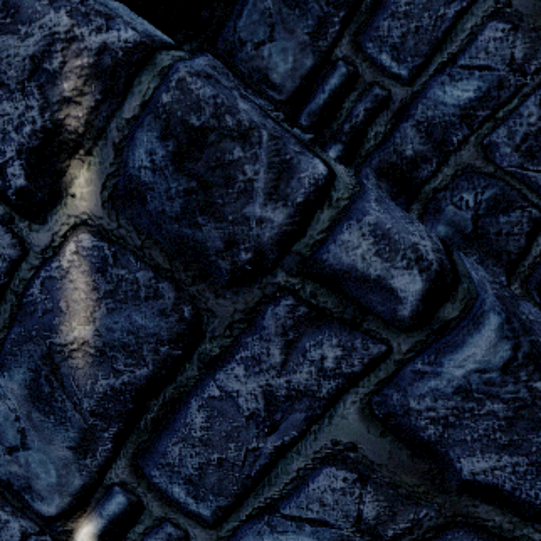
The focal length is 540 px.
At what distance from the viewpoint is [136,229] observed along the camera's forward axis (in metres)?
1.69

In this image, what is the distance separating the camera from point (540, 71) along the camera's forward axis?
271cm

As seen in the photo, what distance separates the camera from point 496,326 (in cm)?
166

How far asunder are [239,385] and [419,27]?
207 centimetres

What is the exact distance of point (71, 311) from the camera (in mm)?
1868

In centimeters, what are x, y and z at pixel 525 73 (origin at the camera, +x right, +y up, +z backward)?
(130, 102, -273)

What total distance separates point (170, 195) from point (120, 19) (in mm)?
566

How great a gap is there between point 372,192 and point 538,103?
1.51 m

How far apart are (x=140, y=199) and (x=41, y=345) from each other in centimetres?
72

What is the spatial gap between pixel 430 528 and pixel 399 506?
0.13 meters

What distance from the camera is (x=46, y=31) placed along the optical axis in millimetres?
1508

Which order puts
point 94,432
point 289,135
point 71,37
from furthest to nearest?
1. point 94,432
2. point 289,135
3. point 71,37

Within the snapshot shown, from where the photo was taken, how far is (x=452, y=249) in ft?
6.31

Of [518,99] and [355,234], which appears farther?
[518,99]

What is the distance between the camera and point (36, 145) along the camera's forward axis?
164 cm

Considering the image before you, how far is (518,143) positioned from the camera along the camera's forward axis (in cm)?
287

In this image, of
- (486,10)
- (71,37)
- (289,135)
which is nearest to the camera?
(71,37)

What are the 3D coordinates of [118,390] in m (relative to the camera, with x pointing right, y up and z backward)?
(-0.55, -0.42, -1.96)

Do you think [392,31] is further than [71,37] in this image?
Yes

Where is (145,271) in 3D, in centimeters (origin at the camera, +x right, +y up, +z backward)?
(-41, 0, -175)

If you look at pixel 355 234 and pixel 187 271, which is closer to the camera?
pixel 355 234

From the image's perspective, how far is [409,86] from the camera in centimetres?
285

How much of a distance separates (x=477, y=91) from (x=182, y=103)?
1.90 metres
